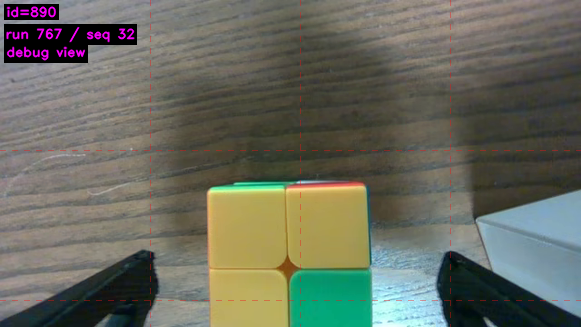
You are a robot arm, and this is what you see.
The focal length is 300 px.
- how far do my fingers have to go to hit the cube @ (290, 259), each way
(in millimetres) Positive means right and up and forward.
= (0, 8, -5)
